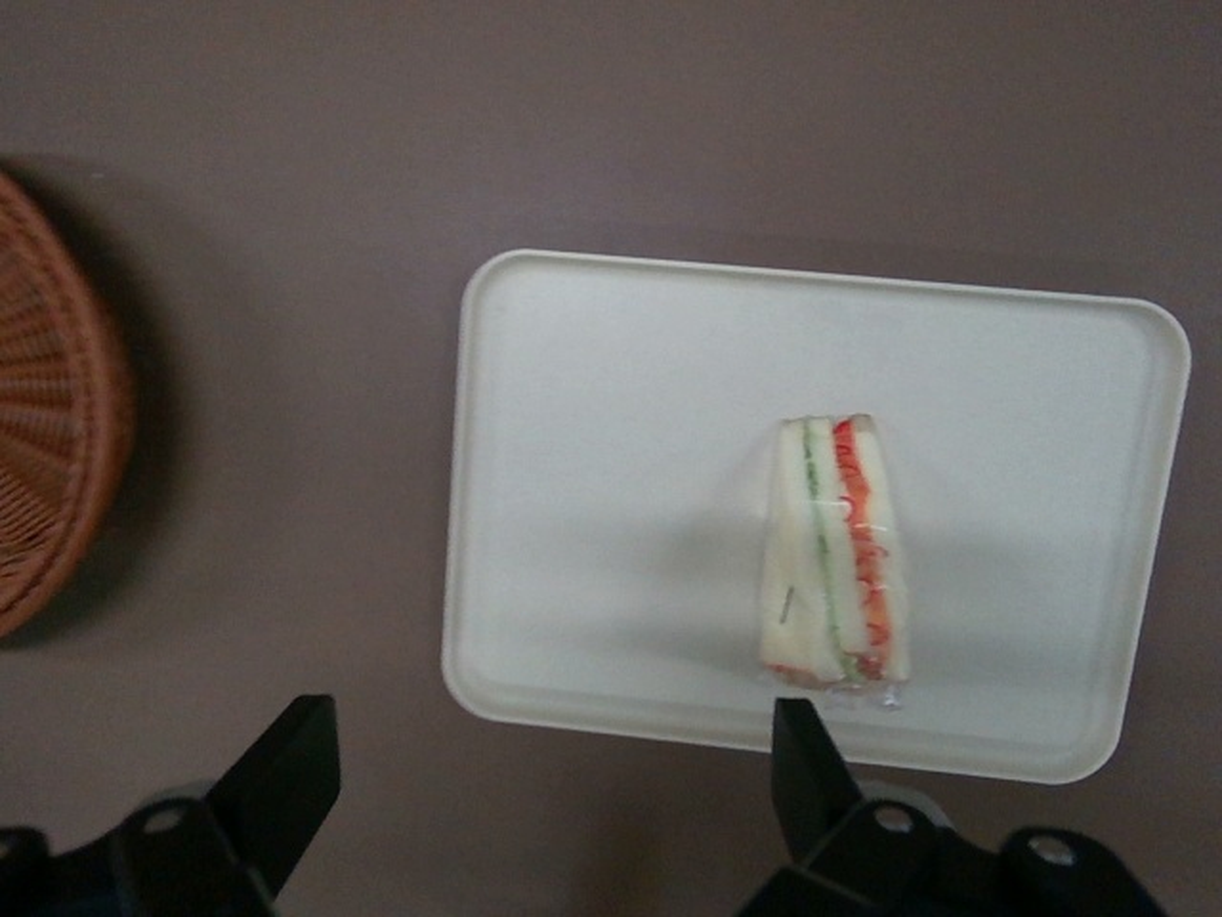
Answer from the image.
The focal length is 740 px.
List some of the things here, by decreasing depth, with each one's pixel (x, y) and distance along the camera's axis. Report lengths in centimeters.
1. brown wicker basket: [67, 407]; 41.6 cm
2. white tray: [617, 419]; 40.9 cm
3. wrapped sandwich: [835, 612]; 36.0 cm

